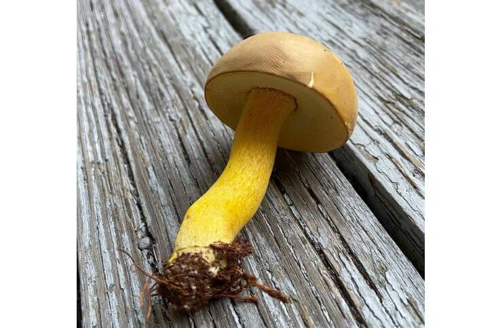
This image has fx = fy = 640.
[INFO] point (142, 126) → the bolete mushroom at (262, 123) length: 6.8 cm
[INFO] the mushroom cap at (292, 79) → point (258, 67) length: 1.2 cm
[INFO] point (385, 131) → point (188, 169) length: 8.2 cm
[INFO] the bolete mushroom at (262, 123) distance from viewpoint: 22.2 cm
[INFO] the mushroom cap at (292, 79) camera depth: 19.7 cm
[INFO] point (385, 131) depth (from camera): 26.1 cm
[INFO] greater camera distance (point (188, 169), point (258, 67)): Point (188, 169)
